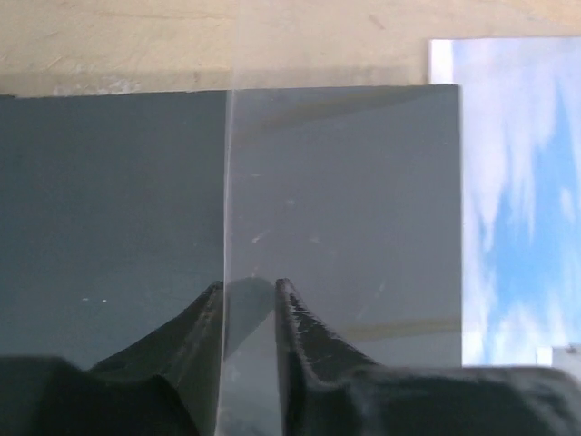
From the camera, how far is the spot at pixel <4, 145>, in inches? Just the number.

8

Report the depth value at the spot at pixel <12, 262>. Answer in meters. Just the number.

0.20

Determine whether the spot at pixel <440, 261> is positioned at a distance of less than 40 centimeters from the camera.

Yep

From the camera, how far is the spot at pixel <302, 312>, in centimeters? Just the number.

11

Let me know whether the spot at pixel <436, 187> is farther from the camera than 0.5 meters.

Nope

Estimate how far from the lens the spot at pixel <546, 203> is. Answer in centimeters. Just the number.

27

